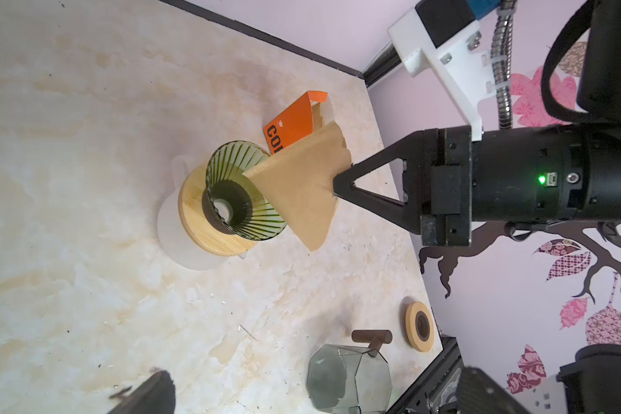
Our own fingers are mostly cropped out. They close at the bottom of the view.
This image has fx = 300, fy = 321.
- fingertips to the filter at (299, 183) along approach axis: 7.3 inches.
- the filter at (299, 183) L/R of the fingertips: Left.
